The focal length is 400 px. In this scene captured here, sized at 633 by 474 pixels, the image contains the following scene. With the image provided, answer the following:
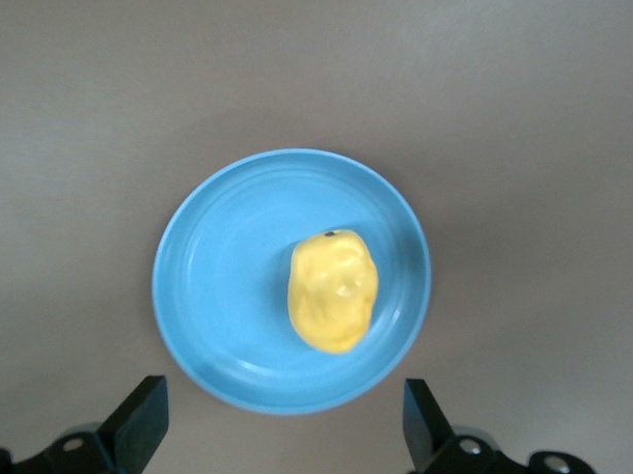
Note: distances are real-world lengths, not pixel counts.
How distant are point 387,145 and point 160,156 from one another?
16.1 centimetres

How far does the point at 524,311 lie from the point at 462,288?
0.07m

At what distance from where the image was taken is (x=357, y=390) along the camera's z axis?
0.31 metres

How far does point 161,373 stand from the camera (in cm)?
30.5

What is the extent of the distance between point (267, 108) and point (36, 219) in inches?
6.84

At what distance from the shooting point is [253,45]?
0.27 meters

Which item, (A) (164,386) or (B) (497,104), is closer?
(A) (164,386)

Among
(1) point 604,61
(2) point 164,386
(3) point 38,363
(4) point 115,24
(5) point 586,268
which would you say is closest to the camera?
(2) point 164,386

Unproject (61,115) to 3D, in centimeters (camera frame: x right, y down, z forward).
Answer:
(-16.6, -7.9, 26.0)

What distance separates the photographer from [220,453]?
327 millimetres

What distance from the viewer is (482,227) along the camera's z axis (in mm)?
323

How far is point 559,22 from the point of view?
0.30 m

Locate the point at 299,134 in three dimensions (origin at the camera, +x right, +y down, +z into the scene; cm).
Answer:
(-1.2, -7.3, 28.6)

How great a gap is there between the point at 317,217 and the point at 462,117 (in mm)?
133

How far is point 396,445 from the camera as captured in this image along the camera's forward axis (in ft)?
1.16

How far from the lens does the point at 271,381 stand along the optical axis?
1.020 feet

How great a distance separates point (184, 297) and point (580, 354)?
352mm

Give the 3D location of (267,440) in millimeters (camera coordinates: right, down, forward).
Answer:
(-41, 170, 331)

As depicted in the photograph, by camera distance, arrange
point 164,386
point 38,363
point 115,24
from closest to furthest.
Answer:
1. point 164,386
2. point 115,24
3. point 38,363

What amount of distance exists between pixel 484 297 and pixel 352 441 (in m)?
0.17

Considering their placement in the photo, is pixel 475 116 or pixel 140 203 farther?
pixel 475 116

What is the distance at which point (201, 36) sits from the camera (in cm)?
26.4
